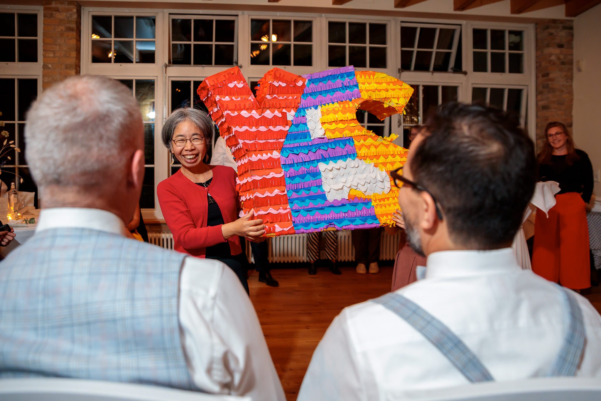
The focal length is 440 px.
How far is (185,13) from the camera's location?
5164 mm

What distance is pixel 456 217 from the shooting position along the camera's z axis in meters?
0.81

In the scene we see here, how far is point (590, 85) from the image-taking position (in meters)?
5.16

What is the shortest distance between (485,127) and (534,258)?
393 cm

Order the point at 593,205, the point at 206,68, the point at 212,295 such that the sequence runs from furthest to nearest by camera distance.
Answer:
the point at 206,68 > the point at 593,205 > the point at 212,295

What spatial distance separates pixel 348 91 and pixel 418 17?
13.5 ft

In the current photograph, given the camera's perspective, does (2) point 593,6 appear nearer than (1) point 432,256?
No

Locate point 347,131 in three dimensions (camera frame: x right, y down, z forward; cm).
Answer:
(20, -29, 184)

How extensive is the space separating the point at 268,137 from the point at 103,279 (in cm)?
117

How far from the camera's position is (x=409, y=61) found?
5504 millimetres

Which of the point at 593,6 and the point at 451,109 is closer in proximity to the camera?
the point at 451,109

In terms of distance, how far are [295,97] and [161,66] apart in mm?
3847

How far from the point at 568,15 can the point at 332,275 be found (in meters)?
4.25

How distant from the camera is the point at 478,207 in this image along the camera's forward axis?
781mm

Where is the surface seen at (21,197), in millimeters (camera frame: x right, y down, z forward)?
(-2609, -30, 4121)

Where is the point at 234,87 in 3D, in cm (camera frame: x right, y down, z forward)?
(-27, -46, 179)

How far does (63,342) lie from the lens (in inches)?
27.8

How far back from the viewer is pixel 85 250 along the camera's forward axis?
734mm

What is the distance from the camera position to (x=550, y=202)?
10.6 feet

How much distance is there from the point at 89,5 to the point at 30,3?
2.11 ft

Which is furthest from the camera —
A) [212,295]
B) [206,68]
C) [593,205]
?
[206,68]

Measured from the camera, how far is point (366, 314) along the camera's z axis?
75 cm
